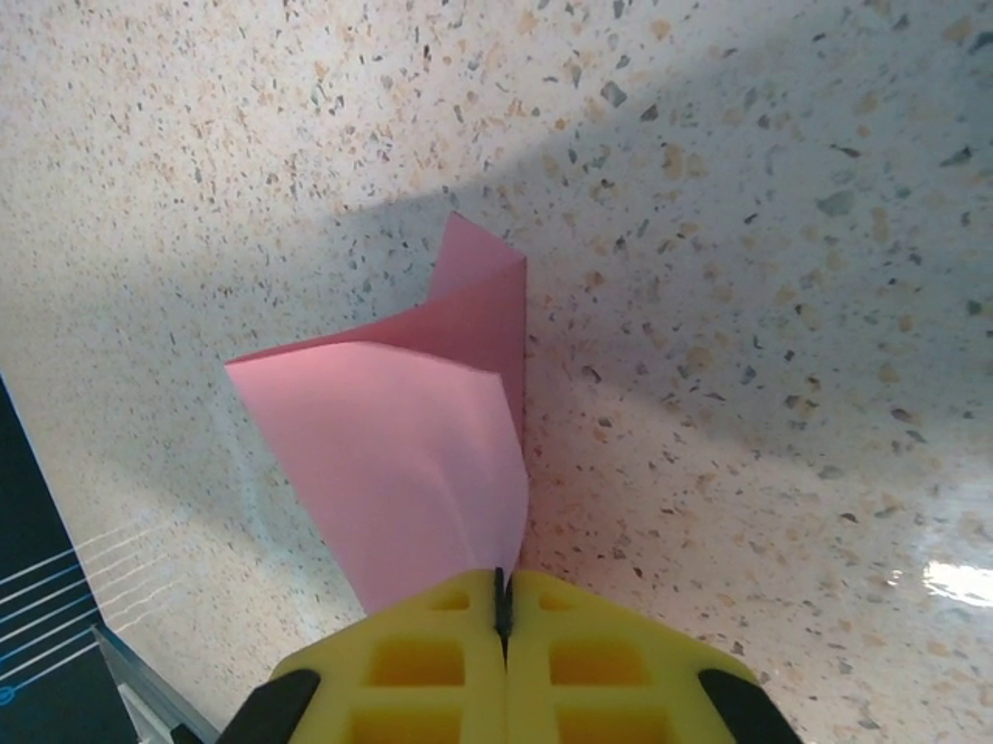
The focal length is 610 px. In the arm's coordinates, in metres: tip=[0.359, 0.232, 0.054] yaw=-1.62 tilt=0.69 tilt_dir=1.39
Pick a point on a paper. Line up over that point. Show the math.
Paper: pixel (411, 456)
Spot straight below the gripper: (643, 483)
Offset right in the image ≈ -0.063 m
Offset up in the image ≈ -0.012 m, after correcting for the viewing angle (in raw pixels, the point is above the landing spot)
Image right, in the arm's axes = (cos(yaw), sin(yaw)) = (cos(-1.62), sin(-1.62)) = (-0.049, -0.999)
Image up, in the arm's axes = (-sin(yaw), cos(yaw)) = (0.999, -0.049)
Move = offset right × image right + offset up × image up = -0.063 × (-0.049, -0.999) + (-0.012) × (0.999, -0.049) = (-0.009, 0.064) m
Goal = tip + move = (0.359, 0.232) + (-0.009, 0.064) = (0.350, 0.296) m
Distance to move = √((-0.009)² + 0.064²) = 0.065 m
Lined up to begin with (within 0.02 m)? 0.065 ≥ 0.02, so no
